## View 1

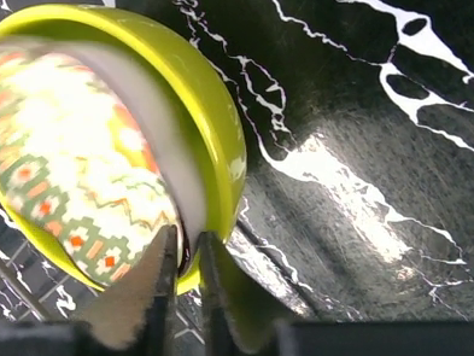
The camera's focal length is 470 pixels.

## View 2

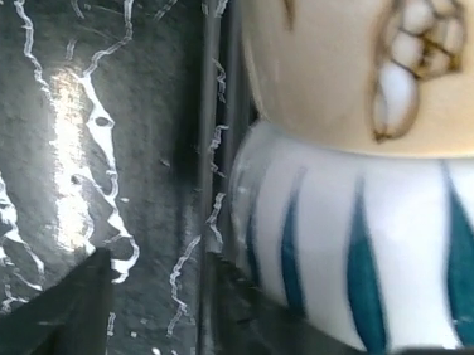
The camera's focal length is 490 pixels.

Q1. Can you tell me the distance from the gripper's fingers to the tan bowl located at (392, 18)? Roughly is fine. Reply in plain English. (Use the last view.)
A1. I'd put it at 0.09 metres.

